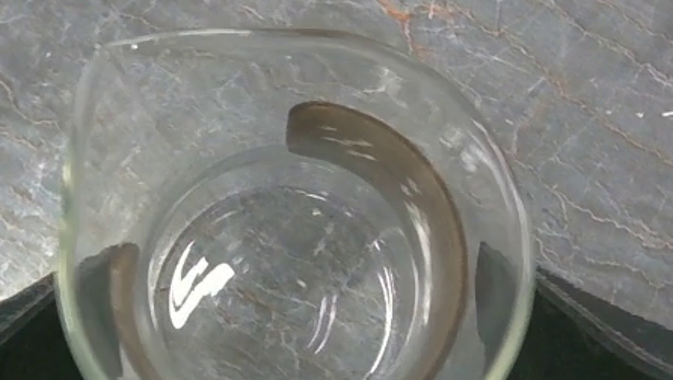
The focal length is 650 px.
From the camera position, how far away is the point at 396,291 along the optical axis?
23.2cm

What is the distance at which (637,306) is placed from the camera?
0.791ft

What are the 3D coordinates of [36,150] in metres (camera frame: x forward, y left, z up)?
(0.230, 0.108, 0.014)

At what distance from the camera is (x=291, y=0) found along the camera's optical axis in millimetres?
256

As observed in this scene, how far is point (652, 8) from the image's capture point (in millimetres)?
275

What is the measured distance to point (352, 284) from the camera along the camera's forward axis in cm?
23.1

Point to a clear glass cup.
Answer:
[295, 260]

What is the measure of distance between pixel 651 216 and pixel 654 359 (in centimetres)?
18.3

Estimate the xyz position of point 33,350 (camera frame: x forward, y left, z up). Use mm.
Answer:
(101, 48, -25)

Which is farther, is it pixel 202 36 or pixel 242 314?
pixel 202 36

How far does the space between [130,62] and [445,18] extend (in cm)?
12.5

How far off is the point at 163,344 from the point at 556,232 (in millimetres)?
147

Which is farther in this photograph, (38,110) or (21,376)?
(38,110)

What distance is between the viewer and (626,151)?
25.6 cm

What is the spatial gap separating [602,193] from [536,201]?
0.087 feet

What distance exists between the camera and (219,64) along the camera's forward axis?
24.9 cm

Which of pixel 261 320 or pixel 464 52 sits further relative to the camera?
pixel 464 52

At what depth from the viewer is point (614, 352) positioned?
8.8cm
